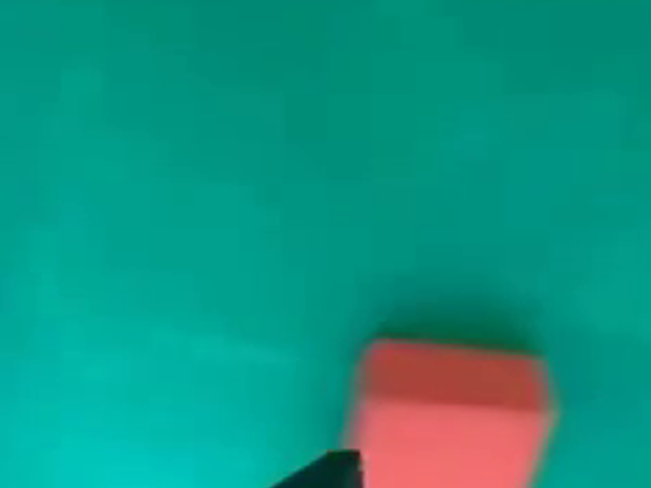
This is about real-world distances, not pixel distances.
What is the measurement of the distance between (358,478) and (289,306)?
0.044 metres

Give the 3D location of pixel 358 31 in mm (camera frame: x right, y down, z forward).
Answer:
(5, -26, 117)

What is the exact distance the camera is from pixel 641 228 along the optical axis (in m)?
0.129

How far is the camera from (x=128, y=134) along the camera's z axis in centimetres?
12.6

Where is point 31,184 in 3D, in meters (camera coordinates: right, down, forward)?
(-0.038, -0.007, 0.131)

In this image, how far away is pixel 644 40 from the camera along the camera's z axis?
0.376 ft

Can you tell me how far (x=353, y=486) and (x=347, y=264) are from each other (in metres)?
0.045

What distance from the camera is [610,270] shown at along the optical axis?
0.133 meters

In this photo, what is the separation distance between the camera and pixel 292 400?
0.489ft

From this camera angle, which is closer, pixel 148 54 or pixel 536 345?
pixel 148 54

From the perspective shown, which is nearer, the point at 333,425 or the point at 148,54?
the point at 148,54

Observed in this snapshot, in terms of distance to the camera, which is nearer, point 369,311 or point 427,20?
point 427,20

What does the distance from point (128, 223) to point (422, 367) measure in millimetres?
47

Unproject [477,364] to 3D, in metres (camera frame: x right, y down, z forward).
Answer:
(0.024, 0.019, 0.140)

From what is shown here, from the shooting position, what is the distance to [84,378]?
14.8 cm

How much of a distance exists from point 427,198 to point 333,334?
0.028m

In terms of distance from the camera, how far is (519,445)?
136 mm

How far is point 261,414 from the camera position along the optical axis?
15.1 cm

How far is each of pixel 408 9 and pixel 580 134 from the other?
0.095 ft

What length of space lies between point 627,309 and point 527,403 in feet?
0.073

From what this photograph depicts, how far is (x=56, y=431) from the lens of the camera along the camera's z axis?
0.154m
